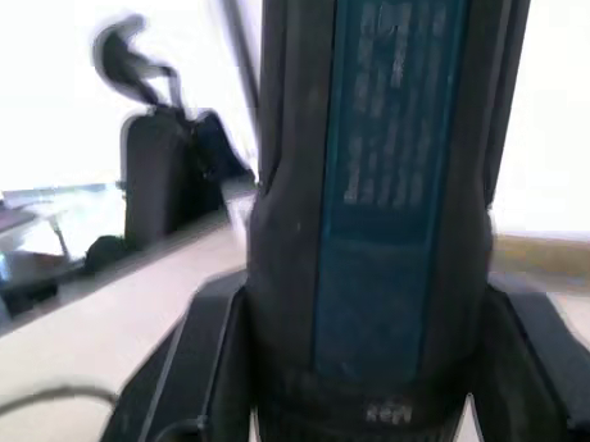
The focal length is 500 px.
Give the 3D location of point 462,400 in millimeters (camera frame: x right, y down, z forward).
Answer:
(27, 28, 78)

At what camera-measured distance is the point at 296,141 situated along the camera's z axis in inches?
2.57

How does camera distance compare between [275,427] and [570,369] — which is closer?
[570,369]

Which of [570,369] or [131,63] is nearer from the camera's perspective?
[570,369]

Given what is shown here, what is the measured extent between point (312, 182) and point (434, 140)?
0.052ft

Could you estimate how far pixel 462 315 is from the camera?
0.230 ft

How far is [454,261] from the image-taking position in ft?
0.218

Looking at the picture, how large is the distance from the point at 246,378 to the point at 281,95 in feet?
0.138

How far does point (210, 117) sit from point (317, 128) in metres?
0.908

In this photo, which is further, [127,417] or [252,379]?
[252,379]

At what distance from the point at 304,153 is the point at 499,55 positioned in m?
0.027

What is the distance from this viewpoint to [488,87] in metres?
0.062

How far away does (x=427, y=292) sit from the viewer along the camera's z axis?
0.066m

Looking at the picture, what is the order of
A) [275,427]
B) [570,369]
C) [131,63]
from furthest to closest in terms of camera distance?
1. [131,63]
2. [275,427]
3. [570,369]

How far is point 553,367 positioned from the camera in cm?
5.9

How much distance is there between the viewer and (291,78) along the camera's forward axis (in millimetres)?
65

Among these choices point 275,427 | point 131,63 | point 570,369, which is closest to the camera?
point 570,369

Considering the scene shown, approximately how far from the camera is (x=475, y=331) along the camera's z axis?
0.073m

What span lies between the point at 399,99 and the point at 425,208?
0.014m

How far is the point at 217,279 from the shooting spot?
8.1 centimetres

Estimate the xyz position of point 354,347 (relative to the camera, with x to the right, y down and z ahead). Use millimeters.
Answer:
(8, 17, 69)

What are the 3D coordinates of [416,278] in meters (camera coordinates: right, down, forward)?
(0.016, 0.008, 0.066)
